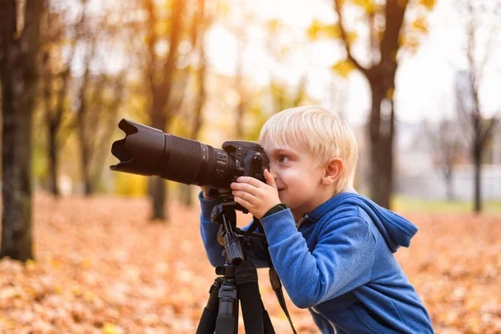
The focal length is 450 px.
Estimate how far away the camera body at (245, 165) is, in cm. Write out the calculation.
Opposite edges: (207, 197), (261, 146)
True size ~ 28.1 cm
Apparent size = sqrt((261 - 207)**2 + (197 - 146)**2) = 74 px
Distance = focal length * true size / apparent size = 450 * 28.1 / 74 = 170.9 cm
